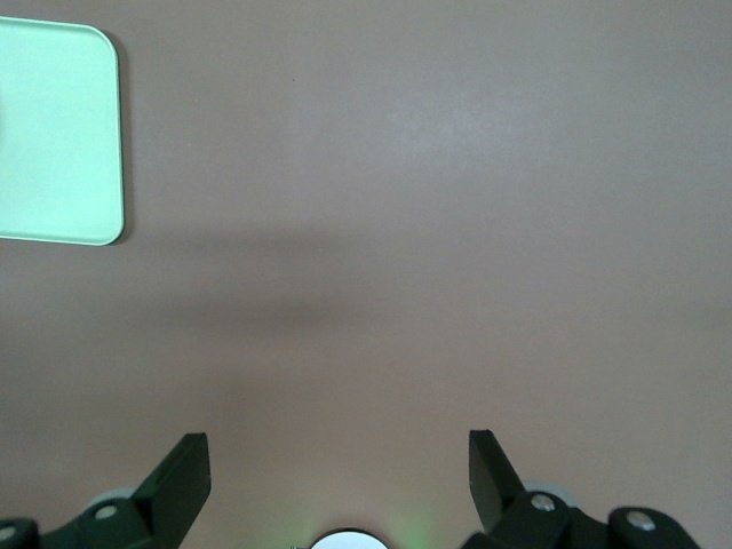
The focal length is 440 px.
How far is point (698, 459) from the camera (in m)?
0.662
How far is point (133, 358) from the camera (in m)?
0.635
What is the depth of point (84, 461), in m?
0.674
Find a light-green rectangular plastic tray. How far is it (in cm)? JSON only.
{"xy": [60, 77], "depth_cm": 54.9}
